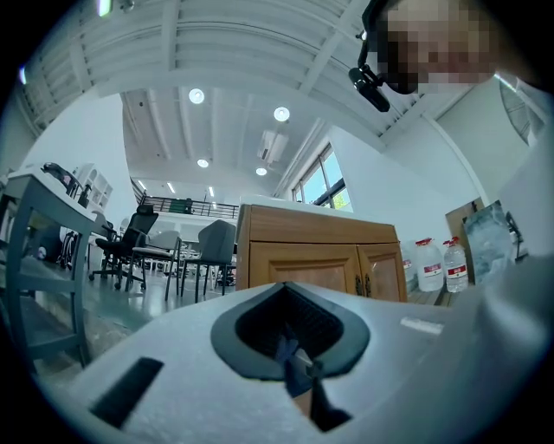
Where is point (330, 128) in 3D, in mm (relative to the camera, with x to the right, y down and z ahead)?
(1707, -3118, 3823)

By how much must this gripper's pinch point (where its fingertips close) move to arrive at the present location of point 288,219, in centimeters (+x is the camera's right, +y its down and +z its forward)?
(0.9, -5.2, 16.4)

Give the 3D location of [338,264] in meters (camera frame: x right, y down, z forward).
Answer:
(0.138, 0.109, 0.286)

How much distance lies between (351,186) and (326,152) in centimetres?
235.0

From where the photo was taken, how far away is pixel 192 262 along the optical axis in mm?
1123

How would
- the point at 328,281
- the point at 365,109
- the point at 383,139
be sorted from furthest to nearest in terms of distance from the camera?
1. the point at 383,139
2. the point at 365,109
3. the point at 328,281

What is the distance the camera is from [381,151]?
2.158 metres

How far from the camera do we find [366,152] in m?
2.551

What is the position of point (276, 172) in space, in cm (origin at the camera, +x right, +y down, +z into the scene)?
(-22.4, -254.9, 684.3)

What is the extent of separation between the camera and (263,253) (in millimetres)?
231

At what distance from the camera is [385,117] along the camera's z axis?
1663 mm

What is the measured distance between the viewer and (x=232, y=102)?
3.819m

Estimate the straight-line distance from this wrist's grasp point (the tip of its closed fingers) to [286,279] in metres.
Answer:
0.139

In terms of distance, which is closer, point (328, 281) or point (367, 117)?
point (328, 281)

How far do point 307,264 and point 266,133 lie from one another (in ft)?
18.360

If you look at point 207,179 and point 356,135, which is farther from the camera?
point 207,179

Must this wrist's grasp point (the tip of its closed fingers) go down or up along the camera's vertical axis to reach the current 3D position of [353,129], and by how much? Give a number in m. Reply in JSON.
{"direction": "up", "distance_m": 1.599}

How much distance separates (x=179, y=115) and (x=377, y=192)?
25.065 feet

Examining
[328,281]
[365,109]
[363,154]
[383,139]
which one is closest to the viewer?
[328,281]

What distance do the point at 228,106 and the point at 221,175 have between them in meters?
3.786

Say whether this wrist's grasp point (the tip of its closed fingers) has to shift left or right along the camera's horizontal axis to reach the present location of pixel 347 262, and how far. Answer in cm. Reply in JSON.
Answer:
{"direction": "right", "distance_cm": 15.7}

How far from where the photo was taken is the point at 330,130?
381.6 cm

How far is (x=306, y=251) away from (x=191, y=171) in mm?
8297

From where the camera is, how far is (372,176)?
243.3 centimetres

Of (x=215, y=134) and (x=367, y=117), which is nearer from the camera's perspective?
(x=367, y=117)

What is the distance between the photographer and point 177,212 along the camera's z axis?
565.8 cm

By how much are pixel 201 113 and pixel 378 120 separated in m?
6.232
